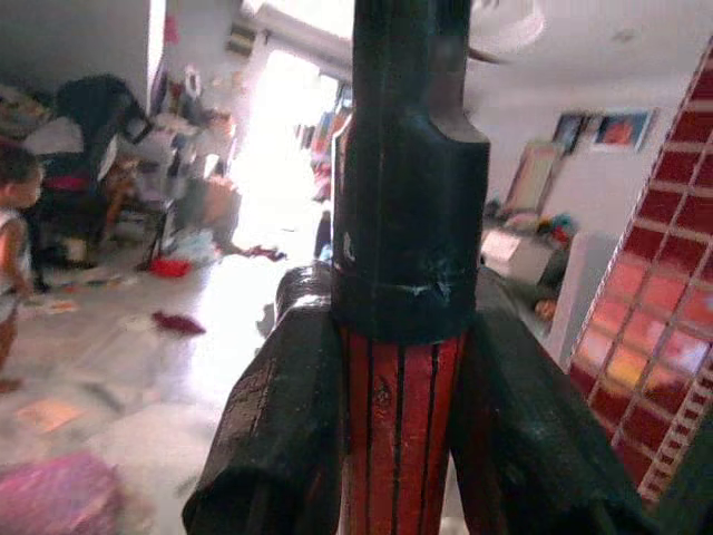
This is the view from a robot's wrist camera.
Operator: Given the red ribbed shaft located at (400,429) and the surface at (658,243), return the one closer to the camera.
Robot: the red ribbed shaft located at (400,429)
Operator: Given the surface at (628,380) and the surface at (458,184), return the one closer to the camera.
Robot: the surface at (458,184)
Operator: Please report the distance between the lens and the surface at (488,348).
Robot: 6.7 cm
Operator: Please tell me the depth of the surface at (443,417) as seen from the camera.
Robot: 7.2 cm
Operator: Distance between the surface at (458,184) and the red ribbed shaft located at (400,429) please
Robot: 3.9 cm
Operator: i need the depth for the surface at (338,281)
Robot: 6.9 cm
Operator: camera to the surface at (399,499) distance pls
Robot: 7.7 cm
